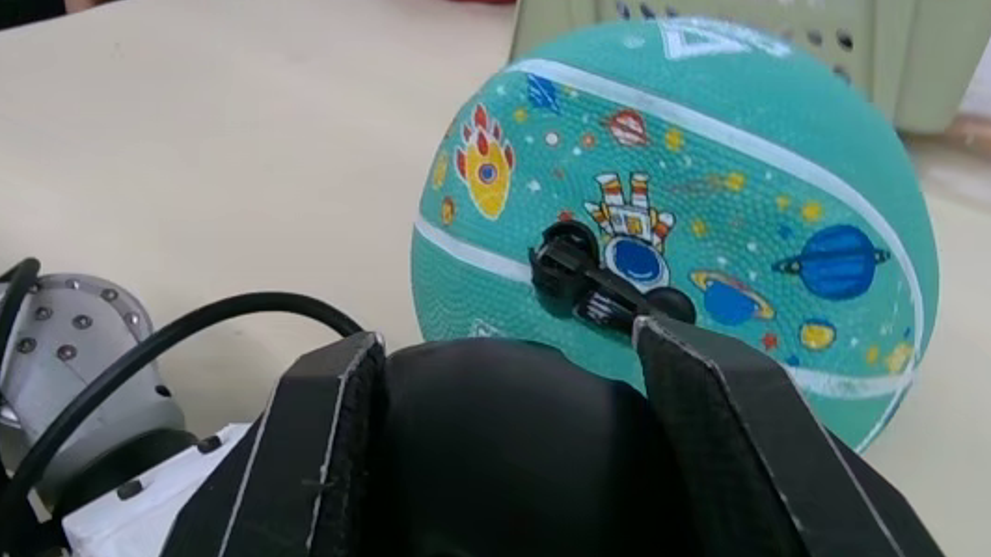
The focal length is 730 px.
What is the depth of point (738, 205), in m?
0.20
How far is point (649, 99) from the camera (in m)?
0.21
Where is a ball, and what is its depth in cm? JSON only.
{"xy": [678, 218], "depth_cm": 20.7}
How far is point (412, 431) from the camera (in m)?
0.08
